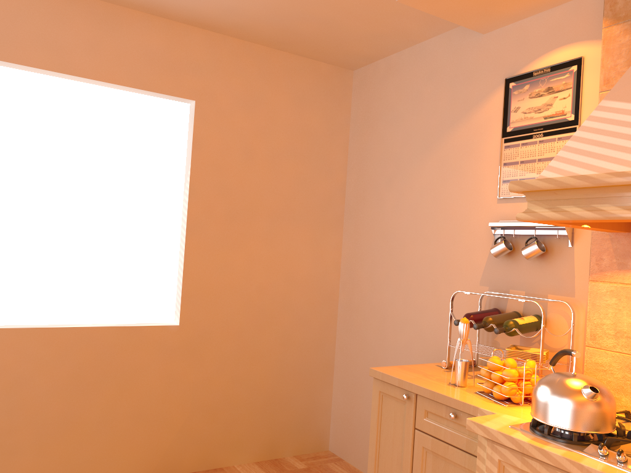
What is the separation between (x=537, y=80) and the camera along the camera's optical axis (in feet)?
8.48

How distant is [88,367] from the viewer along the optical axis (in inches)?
119

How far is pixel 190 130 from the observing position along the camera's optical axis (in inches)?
132

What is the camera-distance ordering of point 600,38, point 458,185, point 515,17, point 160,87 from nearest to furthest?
point 600,38, point 515,17, point 458,185, point 160,87

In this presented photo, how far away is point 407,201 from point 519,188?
1.54 meters

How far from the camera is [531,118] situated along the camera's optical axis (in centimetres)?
260

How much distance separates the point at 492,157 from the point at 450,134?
346 mm

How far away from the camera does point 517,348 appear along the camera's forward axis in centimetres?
241

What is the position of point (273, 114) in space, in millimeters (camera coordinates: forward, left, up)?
(3583, 277, 802)

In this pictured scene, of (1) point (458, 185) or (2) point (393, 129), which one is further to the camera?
(2) point (393, 129)

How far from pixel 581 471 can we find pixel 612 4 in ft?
5.70

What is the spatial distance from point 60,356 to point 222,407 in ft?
3.34

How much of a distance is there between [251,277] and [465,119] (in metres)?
1.62

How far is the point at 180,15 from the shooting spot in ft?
10.3

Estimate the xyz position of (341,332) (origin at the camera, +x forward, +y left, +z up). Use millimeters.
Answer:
(3816, -183, -673)

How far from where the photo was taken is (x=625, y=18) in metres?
2.09

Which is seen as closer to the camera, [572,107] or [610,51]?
[610,51]

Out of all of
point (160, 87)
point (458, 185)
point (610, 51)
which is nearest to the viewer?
point (610, 51)

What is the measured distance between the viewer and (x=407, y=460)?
230 cm

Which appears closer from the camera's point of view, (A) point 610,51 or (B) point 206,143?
(A) point 610,51

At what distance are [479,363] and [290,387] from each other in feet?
4.61

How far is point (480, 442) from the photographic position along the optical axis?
181 cm

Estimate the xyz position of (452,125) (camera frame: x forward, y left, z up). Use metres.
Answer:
(3.04, -0.76, 0.62)
